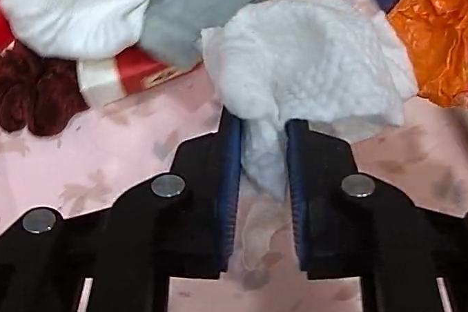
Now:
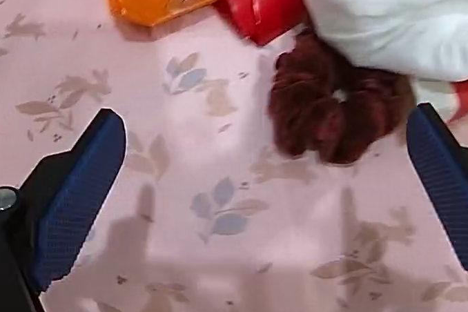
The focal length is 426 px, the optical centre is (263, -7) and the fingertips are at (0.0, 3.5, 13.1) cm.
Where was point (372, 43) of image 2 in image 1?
[44, 37]
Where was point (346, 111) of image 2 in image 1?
[32, 94]
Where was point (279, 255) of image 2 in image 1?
[6, 209]
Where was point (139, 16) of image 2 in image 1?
out of view
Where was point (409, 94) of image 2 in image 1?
[78, 74]
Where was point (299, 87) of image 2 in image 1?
[0, 79]
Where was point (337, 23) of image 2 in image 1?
[16, 24]
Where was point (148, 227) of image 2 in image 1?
out of view
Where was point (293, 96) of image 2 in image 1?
out of view
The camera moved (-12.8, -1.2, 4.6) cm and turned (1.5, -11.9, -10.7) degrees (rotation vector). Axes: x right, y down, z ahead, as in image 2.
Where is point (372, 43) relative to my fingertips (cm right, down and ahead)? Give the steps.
In image 1: (44, 37)
Lens distortion: too large to triangulate
Depth: about 18.8 cm
Right of the camera: about 5.0 cm
Down from the camera: about 2.3 cm
Offset = (right, down, depth) - fingertips = (5.0, 2.3, 18.8) - (0.0, 3.5, 13.1) = (5.0, -1.2, 5.7) cm
Between the fingers? no
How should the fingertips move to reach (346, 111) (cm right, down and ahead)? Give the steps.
In image 1: (32, 94)
Lens distortion: too large to triangulate
Depth: about 18.6 cm
Right of the camera: about 3.8 cm
Down from the camera: about 5.4 cm
Offset = (right, down, depth) - fingertips = (3.8, 5.4, 18.6) - (0.0, 3.5, 13.1) = (3.8, 1.9, 5.5) cm
Between the fingers? no
